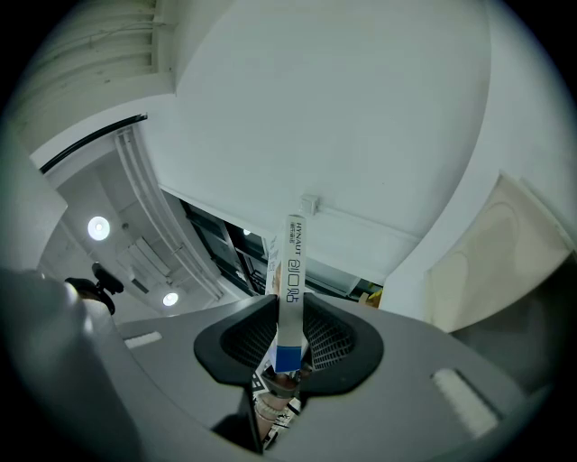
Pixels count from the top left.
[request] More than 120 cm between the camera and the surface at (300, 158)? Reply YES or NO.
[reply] NO.
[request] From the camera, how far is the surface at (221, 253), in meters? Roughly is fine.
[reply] 3.23 m.
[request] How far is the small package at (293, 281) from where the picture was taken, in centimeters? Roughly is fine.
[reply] 11 cm.
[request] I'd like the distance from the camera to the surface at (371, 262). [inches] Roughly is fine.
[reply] 26 in.
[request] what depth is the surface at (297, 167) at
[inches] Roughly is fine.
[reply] 23 in.
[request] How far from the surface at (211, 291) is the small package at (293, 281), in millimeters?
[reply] 5474 mm.
